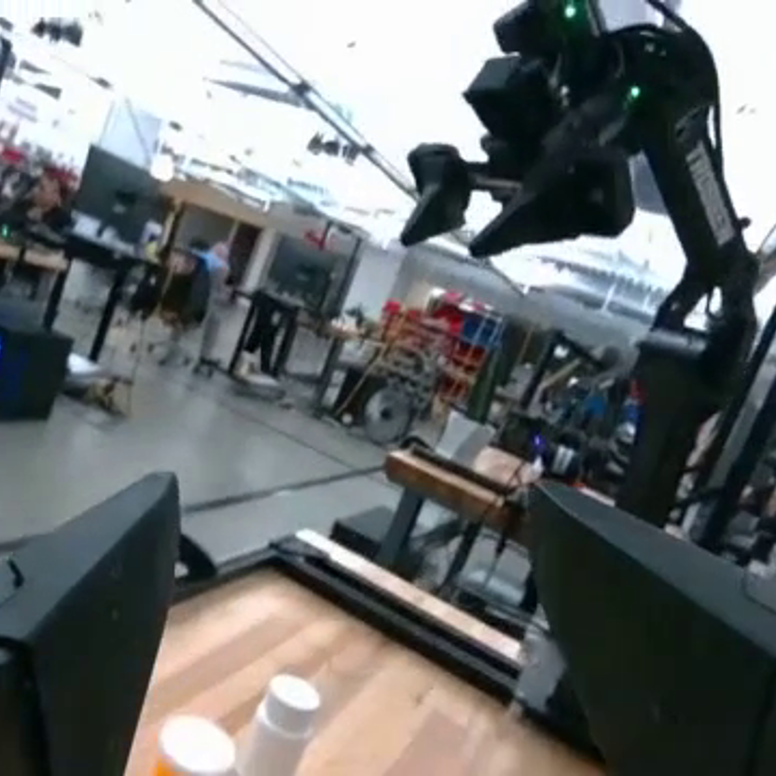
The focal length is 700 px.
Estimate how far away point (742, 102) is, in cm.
397.0
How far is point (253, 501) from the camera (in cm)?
373.7
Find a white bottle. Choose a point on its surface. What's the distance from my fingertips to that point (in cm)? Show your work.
Where the fingertips would meet: at (364, 515), depth ≈ 11.0 cm
White bottle: at (283, 723), depth ≈ 46.0 cm
Ahead = object depth - fingertip depth = 46.0 - 11.0 = 35.0 cm
Right of the fingertips ≈ -2.1 cm
Down from the fingertips ≈ 19.9 cm
Straight-line distance = √(ahead² + right² + down²) = √(35.0² + (-2.1)² + 19.9²) = 40.3 cm
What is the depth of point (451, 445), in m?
2.12
